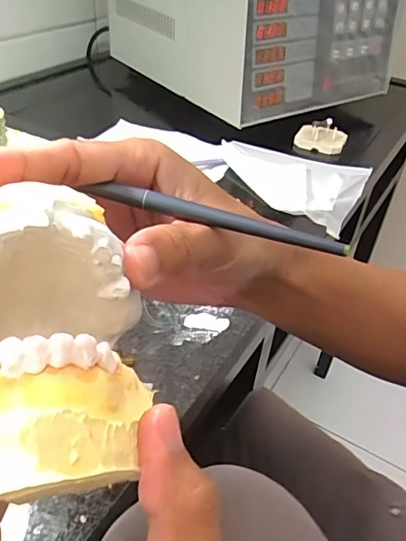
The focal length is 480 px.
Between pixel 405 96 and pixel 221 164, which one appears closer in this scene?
pixel 221 164

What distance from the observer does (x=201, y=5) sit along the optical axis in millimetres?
619

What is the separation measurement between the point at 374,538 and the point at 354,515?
0.026 m

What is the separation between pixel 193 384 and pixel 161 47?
57.0cm

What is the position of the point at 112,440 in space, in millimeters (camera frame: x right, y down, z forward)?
(-23, 43, 119)

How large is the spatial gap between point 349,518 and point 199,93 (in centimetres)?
56.9

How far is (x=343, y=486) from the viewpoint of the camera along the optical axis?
0.520m

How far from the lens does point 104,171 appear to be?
198 mm

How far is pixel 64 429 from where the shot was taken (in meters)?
0.112

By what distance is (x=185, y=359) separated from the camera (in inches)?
13.12

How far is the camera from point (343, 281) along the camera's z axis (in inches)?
11.63

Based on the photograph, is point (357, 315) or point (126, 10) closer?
point (357, 315)

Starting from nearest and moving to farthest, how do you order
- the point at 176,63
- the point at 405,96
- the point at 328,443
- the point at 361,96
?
the point at 328,443, the point at 176,63, the point at 361,96, the point at 405,96

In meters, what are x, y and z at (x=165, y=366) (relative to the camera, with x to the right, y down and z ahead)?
(-0.026, 0.066, 0.326)

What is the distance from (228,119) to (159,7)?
0.641 ft

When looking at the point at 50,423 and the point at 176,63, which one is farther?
the point at 176,63

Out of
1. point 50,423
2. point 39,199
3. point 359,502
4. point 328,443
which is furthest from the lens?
point 328,443

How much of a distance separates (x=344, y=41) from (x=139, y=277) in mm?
675

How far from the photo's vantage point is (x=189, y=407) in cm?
30.3

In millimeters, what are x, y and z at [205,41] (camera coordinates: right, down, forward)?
(3, -307, 641)

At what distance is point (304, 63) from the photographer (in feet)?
2.189

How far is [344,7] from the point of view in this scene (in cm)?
66.8
